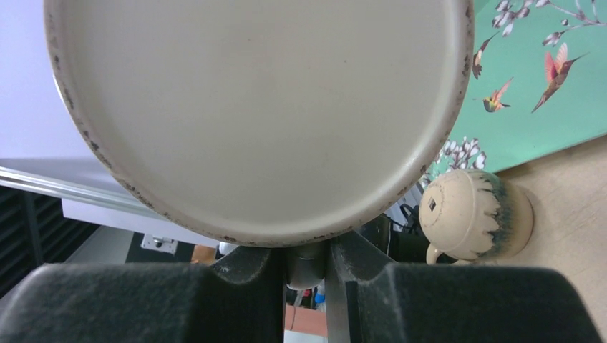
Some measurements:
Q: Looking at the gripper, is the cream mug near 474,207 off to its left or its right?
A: right
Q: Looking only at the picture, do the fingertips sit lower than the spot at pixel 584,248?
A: no
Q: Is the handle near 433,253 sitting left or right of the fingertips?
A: right
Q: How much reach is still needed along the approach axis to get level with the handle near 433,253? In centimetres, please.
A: 8
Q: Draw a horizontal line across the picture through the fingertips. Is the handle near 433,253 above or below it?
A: below
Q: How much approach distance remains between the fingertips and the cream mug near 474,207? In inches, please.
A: 3
